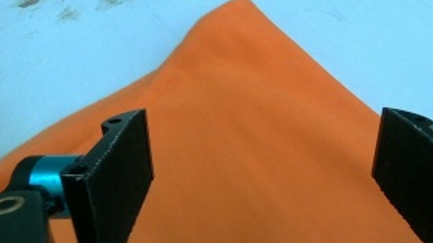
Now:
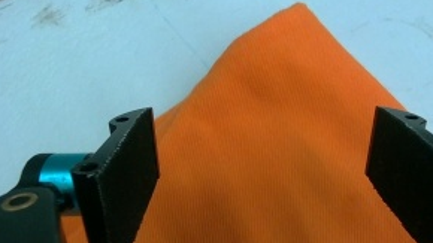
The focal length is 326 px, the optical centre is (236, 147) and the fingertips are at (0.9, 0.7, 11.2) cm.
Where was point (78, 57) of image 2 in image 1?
[91, 40]
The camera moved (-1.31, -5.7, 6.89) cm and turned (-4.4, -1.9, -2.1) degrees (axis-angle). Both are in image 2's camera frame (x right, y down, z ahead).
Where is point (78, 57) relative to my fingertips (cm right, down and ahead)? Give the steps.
Same point in image 1: (91, 40)
Lens distortion: small
Without the rotation = (91, 40) rotated by (4.4, 1.9, 2.1) degrees = (104, 8)
Disparity in y = 8 - 57 = -49 px
Pixels from centre = 8 - 147 = -139 px
Depth = (focal length * move down - pixels from centre * move ahead) / disparity = (326 * (-5.7) - (-139) * 6.89) / (-49) = (-1858.2 - (-957.71)) / (-49) = -900.49 / (-49) = 18.4 cm
Right of the camera = (x - centre x) * depth / focal length = (78 - 236) * 18.4 / 326 = -8.9 cm
Down from the camera = (y - centre y) * depth / focal length = (57 - 147) * 18.4 / 326 = -5.1 cm
Offset = (right, down, depth) - fingertips = (-8.9, -5.1, 18.4) - (0.9, 0.7, 11.2) = (-9.8, -5.8, 7.2) cm
Would closing now pinch that exact spot? no
